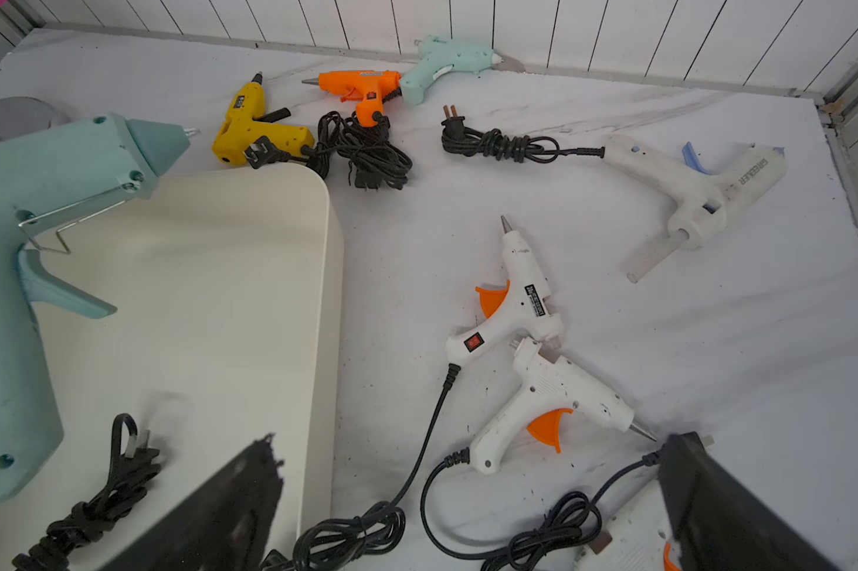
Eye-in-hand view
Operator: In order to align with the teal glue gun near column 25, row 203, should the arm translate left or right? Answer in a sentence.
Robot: The teal glue gun near column 25, row 203 is positioned to the gripper's left.
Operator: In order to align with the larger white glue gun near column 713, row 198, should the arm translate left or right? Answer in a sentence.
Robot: The larger white glue gun near column 713, row 198 is positioned to the gripper's right.
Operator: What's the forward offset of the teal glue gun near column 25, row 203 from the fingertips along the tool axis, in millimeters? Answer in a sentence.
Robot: The approach depth from the fingertips to the teal glue gun near column 25, row 203 is about 120 mm.
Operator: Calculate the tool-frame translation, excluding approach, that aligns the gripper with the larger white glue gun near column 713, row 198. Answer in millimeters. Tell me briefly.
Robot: Shift 234 mm right and 53 mm down.
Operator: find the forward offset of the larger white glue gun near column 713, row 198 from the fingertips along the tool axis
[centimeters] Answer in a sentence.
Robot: Moving straight along its axis, the tool tip reaches the level of the larger white glue gun near column 713, row 198 after 30.6 cm.
